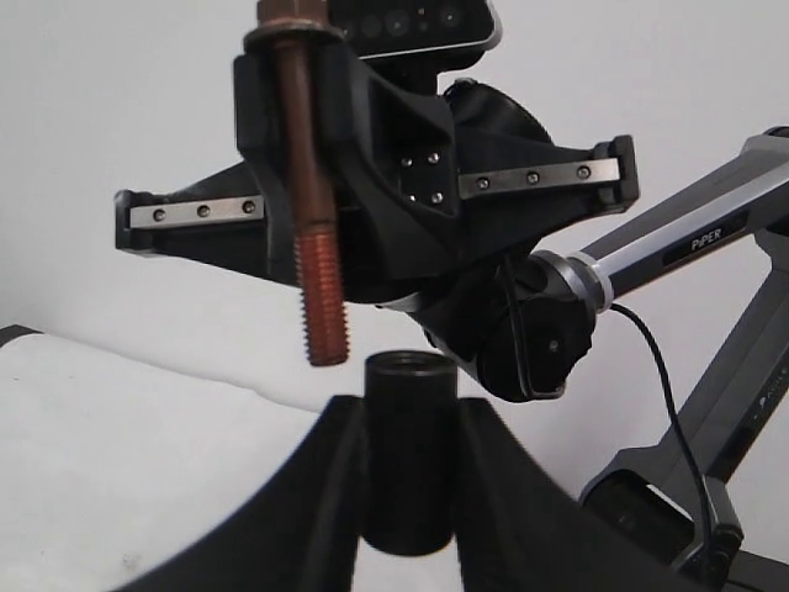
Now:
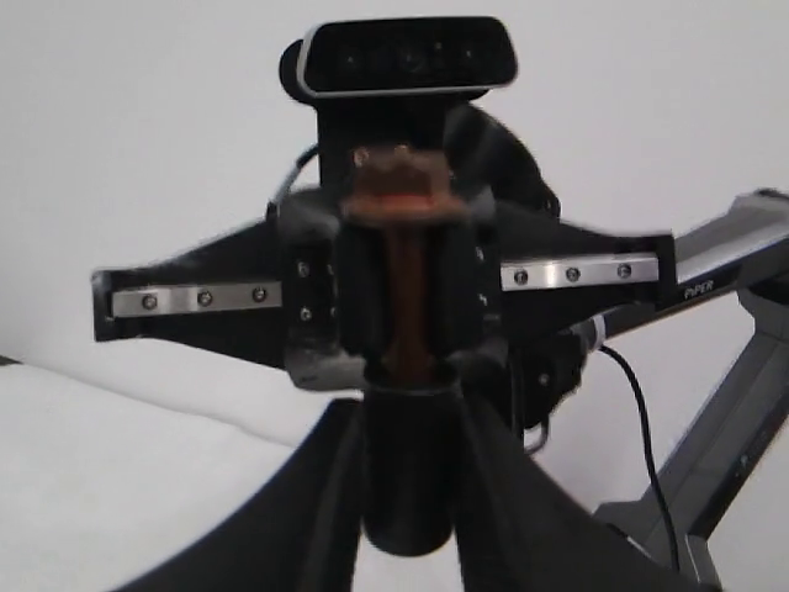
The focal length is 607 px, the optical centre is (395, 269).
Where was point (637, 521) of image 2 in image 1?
[655, 466]
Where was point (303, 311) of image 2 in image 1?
moved
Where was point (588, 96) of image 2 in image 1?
[599, 44]
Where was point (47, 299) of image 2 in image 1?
[67, 270]
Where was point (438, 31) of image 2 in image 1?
moved
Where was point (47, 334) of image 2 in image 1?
[68, 305]
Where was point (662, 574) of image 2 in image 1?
on the gripper
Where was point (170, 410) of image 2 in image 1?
[191, 377]
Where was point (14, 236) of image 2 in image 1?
[32, 208]
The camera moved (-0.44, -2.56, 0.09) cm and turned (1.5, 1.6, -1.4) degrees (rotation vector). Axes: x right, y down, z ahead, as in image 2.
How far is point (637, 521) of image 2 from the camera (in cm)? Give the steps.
Match in image 1: (655, 466)
Lens distortion: small
With the camera's turn undone = (655, 466) rotated by (-1.5, -1.6, 1.4) degrees = (632, 487)
Shift in y = 487 - 521 = -34 px
Pixels from centre = 487 - 269 = 218 px
Depth = (focal length * move down - pixels from centre * move ahead) / shift = (607 * (-2.56) - 218 * 0.09) / (-34) = (-1553.92 - 19.62) / (-34) = -1573.54 / (-34) = 46.3 cm
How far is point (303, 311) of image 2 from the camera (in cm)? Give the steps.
Match in image 1: it moved, so can't triangulate
Estimated depth ≈ 16.7 cm
